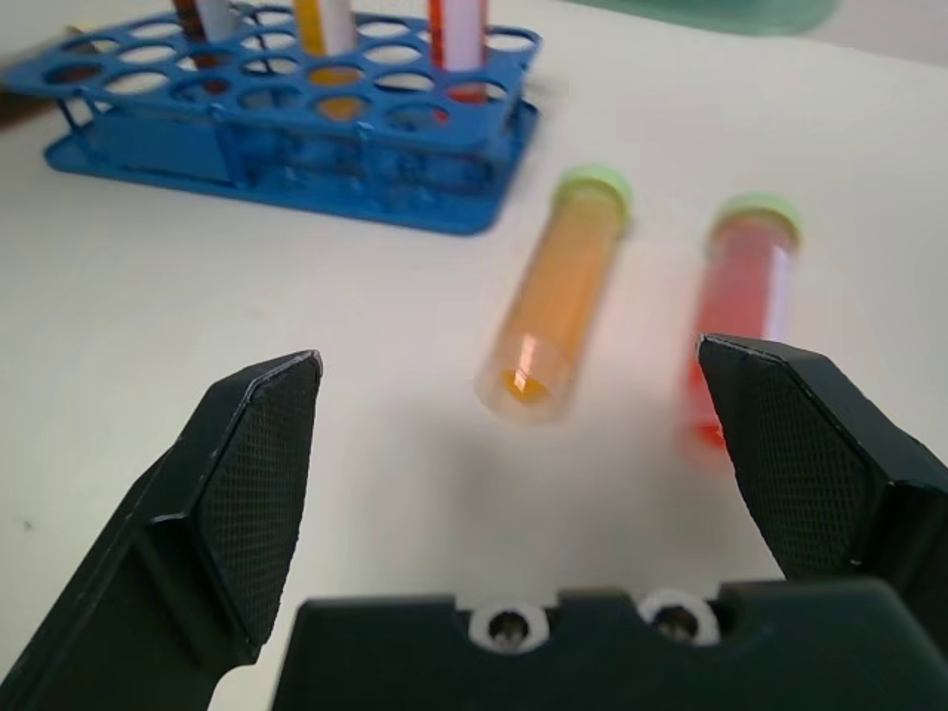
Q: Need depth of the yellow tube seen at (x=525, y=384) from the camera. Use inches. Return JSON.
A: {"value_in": 7.8}
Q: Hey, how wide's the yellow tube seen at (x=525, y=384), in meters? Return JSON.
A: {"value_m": 0.028}
